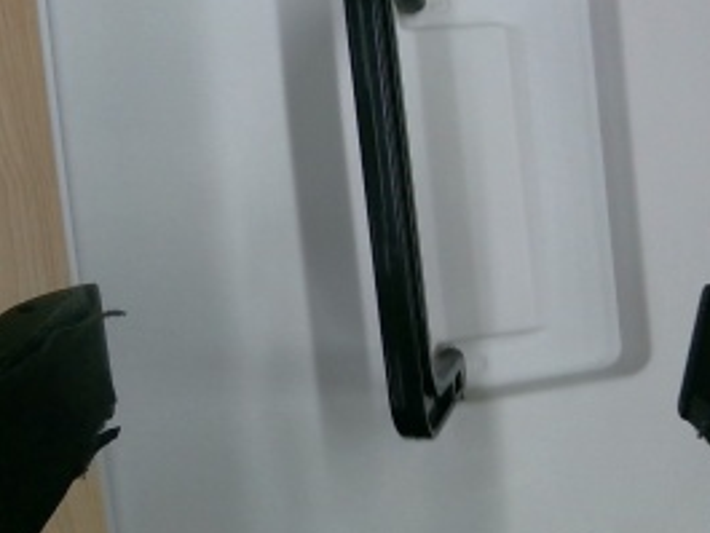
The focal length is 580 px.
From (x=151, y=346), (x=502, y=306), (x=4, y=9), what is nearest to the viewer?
(x=151, y=346)

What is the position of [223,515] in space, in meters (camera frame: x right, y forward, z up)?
(-0.032, 0.139, -0.060)

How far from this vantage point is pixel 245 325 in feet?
0.456

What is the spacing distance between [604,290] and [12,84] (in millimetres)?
263

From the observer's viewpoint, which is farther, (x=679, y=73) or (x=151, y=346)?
(x=679, y=73)

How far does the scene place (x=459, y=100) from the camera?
0.154m

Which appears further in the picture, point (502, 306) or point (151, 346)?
point (502, 306)

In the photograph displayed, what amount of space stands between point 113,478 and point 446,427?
3.20 inches

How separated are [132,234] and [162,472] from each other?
57 millimetres

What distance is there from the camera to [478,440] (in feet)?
0.492

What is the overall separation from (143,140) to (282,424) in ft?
0.246

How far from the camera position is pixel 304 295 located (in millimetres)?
141

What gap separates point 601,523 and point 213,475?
4.06 inches

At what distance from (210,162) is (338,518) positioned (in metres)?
0.093

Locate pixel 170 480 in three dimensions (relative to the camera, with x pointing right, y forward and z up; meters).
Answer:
(-0.044, 0.136, -0.051)

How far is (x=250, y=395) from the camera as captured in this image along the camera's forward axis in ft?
0.457

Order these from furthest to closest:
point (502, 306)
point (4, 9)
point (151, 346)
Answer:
point (4, 9)
point (502, 306)
point (151, 346)

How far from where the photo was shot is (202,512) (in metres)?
0.138

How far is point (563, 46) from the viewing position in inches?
6.23

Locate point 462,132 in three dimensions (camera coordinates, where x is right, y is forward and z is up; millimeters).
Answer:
(28, 154, 35)

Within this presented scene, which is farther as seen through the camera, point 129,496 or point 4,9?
point 4,9

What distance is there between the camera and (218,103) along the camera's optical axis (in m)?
0.138

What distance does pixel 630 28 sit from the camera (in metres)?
0.158
